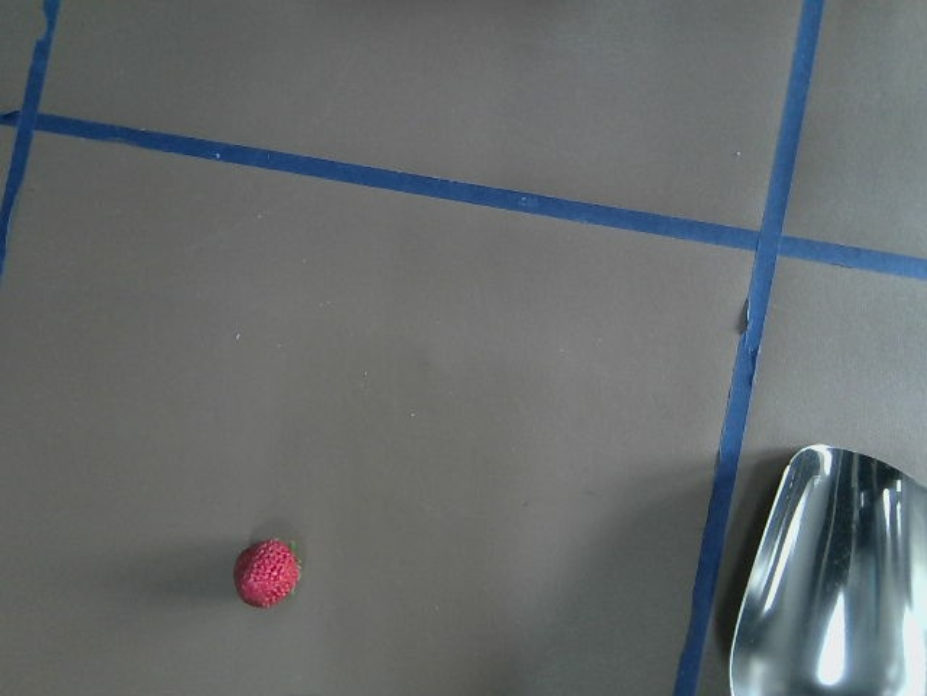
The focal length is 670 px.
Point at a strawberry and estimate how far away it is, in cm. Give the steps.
Location: (268, 564)
Opposite edges: (236, 588), (295, 558)
Span in the image = √((295 − 236)² + (588 − 558)²) = 66 px
True span ≈ 3.0 cm
Depth = focal length × true span ÷ span in the image = 670 × 3.0 ÷ 66 = 30.5 cm
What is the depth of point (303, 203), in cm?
35.2
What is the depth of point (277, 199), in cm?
35.3
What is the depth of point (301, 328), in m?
0.349
